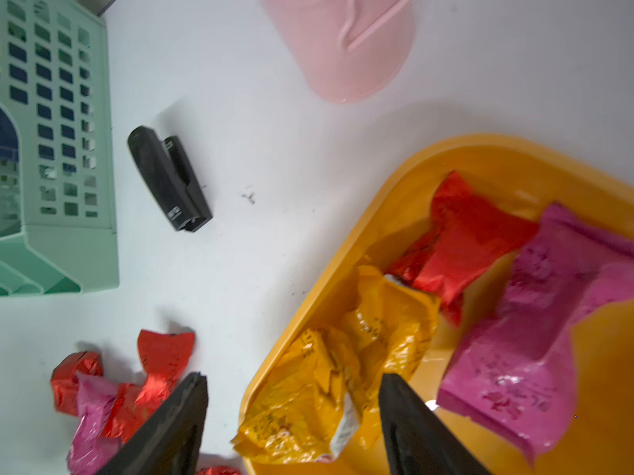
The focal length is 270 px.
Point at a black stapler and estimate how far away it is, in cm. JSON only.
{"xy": [160, 157], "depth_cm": 24.9}
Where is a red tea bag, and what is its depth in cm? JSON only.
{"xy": [474, 233], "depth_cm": 14.3}
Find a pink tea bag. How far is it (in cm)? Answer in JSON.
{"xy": [508, 383], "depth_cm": 13.2}
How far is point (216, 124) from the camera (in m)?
0.270
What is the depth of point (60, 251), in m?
0.276
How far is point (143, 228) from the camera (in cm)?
30.8
